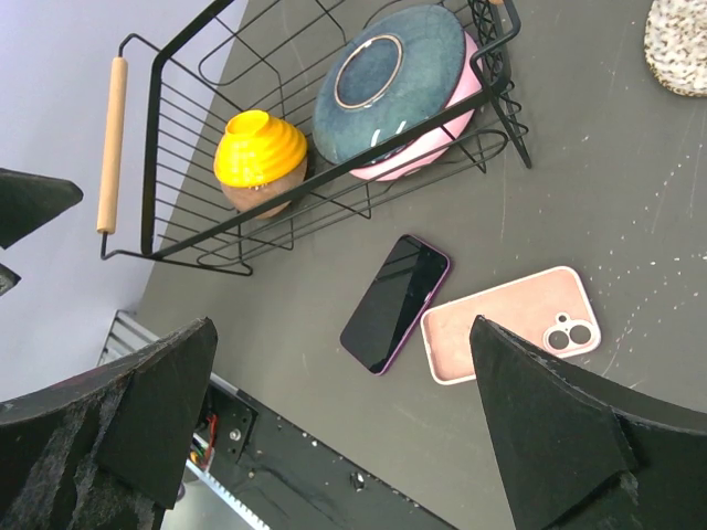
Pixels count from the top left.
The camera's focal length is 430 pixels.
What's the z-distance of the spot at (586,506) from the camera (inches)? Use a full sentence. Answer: The distance from the camera to the spot at (586,506) is 3.1 in.
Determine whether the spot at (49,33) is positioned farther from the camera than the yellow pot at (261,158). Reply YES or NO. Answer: YES.
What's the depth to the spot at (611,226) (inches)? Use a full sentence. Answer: Along the camera's viewing axis, the spot at (611,226) is 14.5 in out.
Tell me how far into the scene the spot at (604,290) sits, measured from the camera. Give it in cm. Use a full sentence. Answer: The spot at (604,290) lies at roughly 36.0 cm from the camera.
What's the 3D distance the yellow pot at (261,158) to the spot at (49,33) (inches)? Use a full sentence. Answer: The actual distance between the yellow pot at (261,158) and the spot at (49,33) is close to 15.3 in.
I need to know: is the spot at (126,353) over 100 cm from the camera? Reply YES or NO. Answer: NO.
